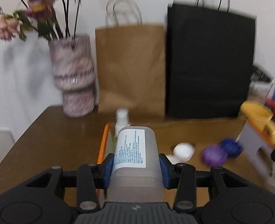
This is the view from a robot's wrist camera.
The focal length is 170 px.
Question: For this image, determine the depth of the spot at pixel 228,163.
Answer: It's about 0.308 m away.

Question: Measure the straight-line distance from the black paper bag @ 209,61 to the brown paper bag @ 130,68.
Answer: I get 0.224 m.

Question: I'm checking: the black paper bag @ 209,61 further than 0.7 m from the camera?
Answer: Nope

